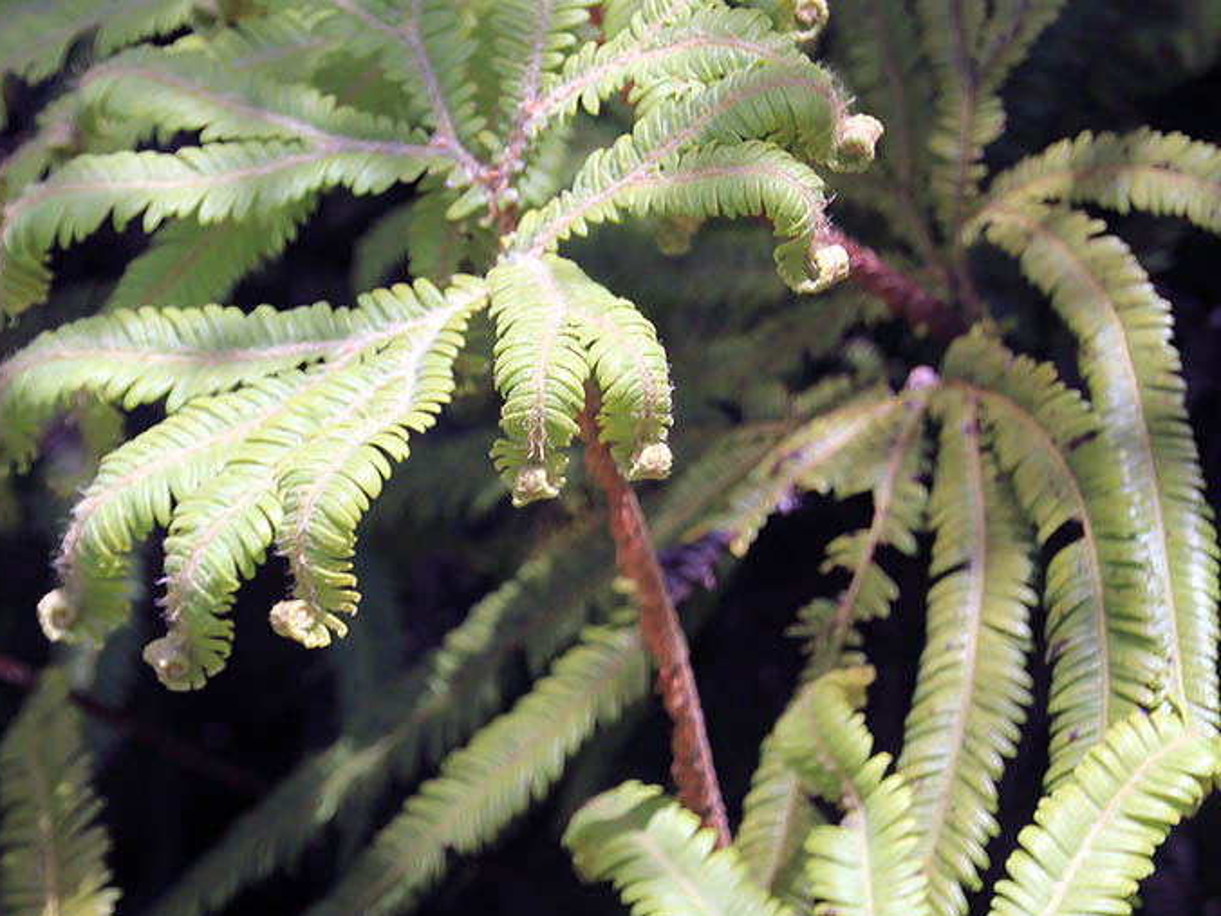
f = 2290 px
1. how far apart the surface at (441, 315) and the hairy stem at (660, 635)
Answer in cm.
13.1 centimetres
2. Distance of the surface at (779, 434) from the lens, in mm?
765 millimetres
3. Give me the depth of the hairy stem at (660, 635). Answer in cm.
68.3 centimetres
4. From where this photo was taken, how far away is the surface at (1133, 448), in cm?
67.2 centimetres
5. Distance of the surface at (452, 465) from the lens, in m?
0.826 metres
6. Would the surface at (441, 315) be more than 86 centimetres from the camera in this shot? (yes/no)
No
